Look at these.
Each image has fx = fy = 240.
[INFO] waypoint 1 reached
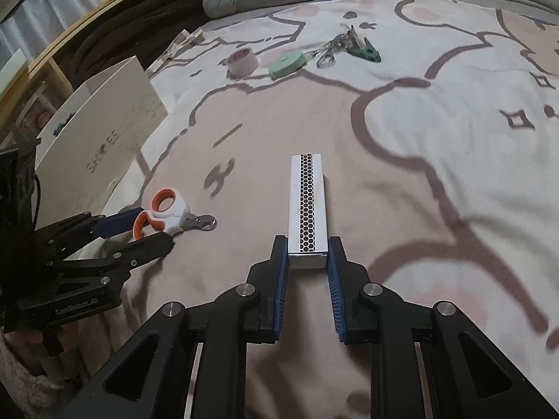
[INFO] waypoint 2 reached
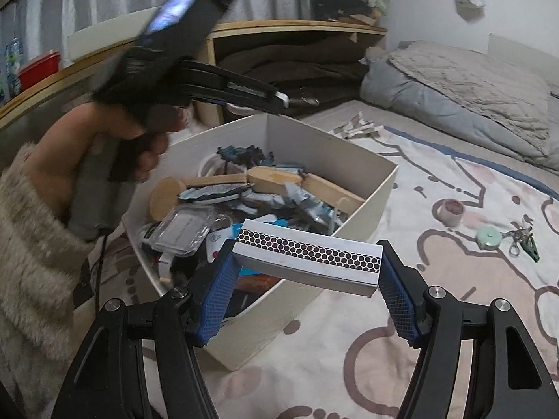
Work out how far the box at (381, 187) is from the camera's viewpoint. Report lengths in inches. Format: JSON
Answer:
{"value_in": 10.6}
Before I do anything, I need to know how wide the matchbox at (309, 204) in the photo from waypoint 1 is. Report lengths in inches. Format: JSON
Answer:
{"value_in": 0.7}
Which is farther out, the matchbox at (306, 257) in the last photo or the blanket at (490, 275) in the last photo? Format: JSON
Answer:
{"value": "blanket"}
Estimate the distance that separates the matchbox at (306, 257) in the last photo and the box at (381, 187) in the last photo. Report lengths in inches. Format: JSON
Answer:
{"value_in": 7.6}
